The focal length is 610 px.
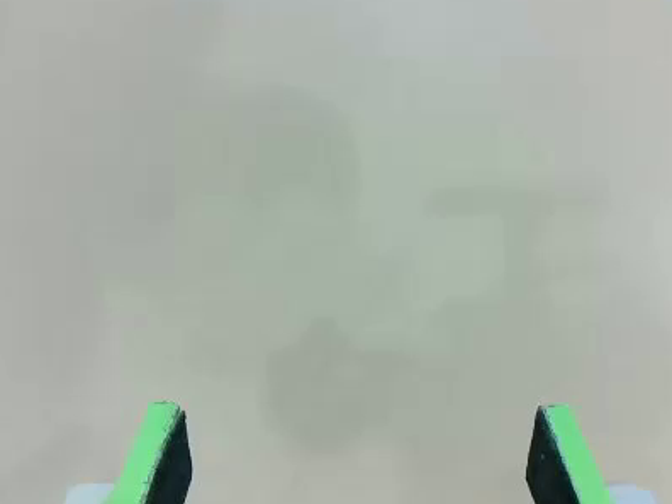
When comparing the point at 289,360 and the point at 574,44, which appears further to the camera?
the point at 574,44

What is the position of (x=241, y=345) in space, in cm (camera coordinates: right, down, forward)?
(-4.0, 4.0, 25.6)

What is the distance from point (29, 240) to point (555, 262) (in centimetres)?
24.4

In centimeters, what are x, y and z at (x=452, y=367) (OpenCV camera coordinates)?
(5.2, 5.2, 27.0)

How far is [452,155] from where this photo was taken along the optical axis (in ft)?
0.927

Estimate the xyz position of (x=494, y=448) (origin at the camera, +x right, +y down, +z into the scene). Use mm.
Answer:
(73, 92, 268)

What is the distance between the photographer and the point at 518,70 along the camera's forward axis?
0.295 meters

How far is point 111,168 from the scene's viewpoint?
0.256m

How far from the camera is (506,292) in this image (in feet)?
0.913

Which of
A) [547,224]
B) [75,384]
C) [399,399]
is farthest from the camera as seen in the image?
[547,224]

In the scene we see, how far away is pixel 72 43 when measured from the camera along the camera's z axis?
0.259 m

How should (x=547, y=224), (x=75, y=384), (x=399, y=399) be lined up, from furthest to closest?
(x=547, y=224), (x=399, y=399), (x=75, y=384)

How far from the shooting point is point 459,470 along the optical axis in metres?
0.264

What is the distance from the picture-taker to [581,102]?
299 millimetres

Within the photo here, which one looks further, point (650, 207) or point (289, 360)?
point (650, 207)

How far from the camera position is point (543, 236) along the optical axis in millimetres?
285

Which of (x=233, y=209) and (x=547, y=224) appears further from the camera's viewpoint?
(x=547, y=224)

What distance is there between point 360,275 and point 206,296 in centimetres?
6.7

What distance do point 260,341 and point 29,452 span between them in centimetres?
11.5

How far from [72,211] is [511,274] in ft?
0.662

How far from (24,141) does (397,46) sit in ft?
0.597

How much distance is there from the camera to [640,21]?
1.034 ft

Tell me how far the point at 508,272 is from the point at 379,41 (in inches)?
4.99
